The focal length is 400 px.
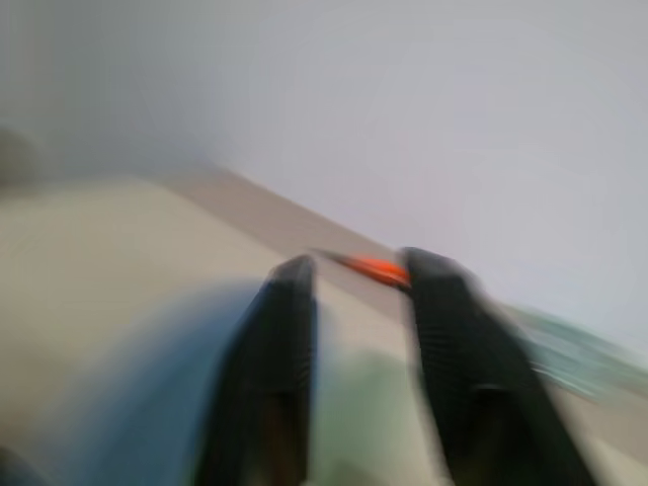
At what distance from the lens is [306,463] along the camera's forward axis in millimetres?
72

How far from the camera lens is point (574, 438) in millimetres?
63
